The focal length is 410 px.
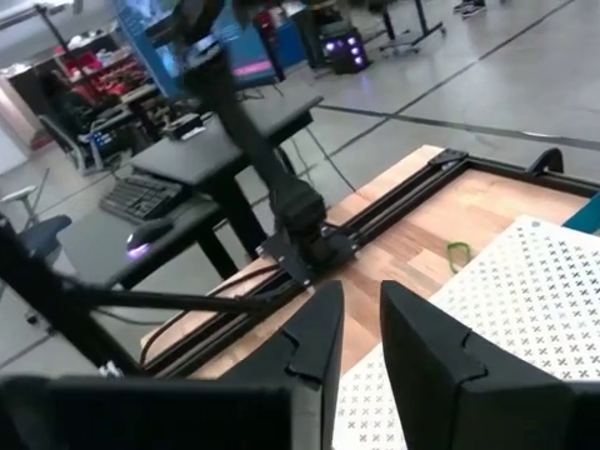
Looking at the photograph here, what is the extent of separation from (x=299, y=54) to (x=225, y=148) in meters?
5.139

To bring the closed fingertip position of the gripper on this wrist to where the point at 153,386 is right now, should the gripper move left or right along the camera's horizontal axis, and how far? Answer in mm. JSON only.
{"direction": "left", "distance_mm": 29}

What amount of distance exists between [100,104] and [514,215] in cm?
421.1

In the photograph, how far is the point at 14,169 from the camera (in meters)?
5.256

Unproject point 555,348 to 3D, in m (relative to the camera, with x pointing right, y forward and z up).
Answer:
(0.209, 0.318, -0.100)

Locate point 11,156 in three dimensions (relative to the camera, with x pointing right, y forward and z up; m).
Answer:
(-3.535, 5.176, 0.839)

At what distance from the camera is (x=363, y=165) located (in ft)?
10.165

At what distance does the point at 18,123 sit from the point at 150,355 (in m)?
5.538

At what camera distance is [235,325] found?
70.6 cm

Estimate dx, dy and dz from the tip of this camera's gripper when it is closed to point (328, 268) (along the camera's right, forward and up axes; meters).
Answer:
(0.035, 0.621, -0.058)

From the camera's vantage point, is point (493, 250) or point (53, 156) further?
point (53, 156)

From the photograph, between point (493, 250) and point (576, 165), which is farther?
point (576, 165)

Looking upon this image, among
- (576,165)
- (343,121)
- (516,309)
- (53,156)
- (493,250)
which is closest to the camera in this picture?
(516,309)

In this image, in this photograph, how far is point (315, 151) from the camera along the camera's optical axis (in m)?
3.611

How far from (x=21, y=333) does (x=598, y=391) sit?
3596mm

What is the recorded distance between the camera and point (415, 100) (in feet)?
12.151

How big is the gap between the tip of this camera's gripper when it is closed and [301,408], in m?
0.067

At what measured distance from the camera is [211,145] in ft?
4.043

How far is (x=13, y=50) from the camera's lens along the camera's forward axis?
4714 millimetres

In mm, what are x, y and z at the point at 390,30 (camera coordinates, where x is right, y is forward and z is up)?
(1228, 5422, 2625)

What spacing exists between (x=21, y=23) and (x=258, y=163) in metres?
5.394

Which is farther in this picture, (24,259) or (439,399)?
(24,259)

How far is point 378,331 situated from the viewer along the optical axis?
0.587 m

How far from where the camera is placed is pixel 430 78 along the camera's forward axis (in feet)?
13.067

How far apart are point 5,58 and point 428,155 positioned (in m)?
5.504

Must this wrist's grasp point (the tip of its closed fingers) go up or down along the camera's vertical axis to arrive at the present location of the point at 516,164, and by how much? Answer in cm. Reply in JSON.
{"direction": "up", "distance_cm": 13.5}

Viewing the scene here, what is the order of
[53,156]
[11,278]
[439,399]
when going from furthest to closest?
[53,156], [11,278], [439,399]
